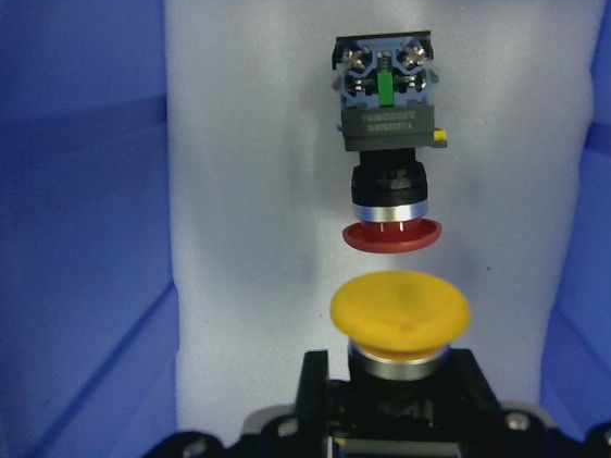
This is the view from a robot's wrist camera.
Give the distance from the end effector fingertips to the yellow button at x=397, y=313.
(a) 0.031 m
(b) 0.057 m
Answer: (a) 0.031 m
